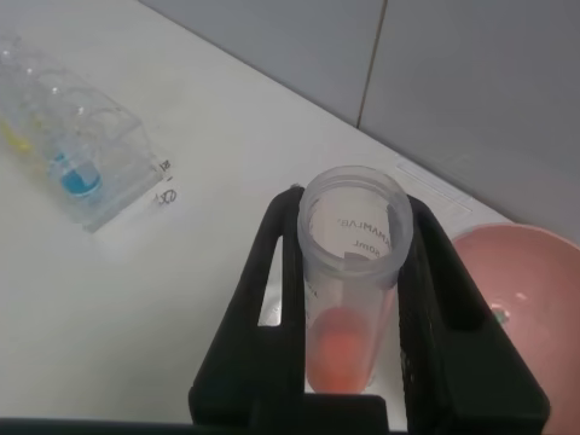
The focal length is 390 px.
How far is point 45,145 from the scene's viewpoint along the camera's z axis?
0.36 meters

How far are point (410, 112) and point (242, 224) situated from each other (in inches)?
7.51

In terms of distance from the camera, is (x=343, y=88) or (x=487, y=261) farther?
(x=343, y=88)

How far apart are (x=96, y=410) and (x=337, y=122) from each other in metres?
0.34

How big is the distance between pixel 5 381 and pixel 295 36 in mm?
383

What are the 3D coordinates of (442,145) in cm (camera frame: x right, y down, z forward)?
(14.7, -6.9, 36.8)

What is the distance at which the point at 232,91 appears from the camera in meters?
0.46

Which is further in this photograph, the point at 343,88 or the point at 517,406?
the point at 343,88

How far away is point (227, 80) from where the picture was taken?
0.47 meters

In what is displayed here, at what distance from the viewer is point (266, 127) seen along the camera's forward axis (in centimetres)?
42.8

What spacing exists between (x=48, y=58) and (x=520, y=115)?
0.52 meters

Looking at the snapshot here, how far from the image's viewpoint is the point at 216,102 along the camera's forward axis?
448mm

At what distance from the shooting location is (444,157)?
378mm

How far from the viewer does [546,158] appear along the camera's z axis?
305mm

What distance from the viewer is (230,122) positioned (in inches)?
16.94

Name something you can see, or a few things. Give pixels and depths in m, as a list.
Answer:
- rack (46, 127): 0.383 m
- tube (349, 290): 0.105 m
- pink bowl (570, 315): 0.282 m

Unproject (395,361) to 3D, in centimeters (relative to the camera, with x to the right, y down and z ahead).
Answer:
(8.1, 11.0, 29.3)
